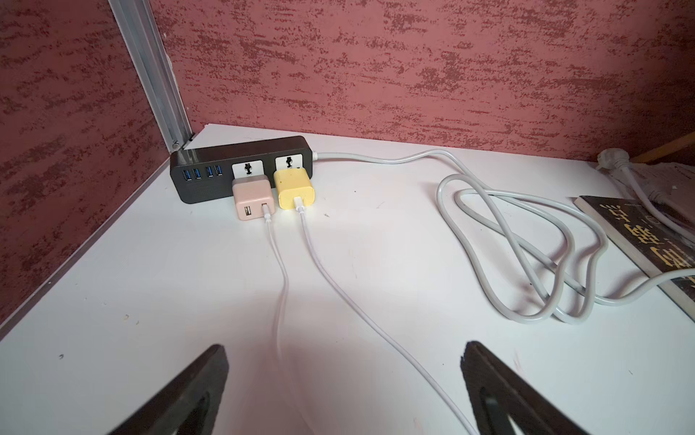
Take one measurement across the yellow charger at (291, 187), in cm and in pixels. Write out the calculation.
True span ≈ 4.0 cm
Endpoints: (277, 191), (311, 184)
Span in pixels = sqrt((311 - 277)^2 + (191 - 184)^2) = 35 px
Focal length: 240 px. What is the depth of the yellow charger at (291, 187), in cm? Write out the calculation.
Distance from the camera = focal length * true span / span in pixels = 240 * 4.0 / 35 = 27.4 cm
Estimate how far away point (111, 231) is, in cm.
24.7
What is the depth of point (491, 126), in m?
0.422
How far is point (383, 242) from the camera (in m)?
0.270
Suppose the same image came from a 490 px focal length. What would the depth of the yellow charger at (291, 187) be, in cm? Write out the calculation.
Distance from the camera = focal length * true span / span in pixels = 490 * 4.0 / 35 = 56.0 cm
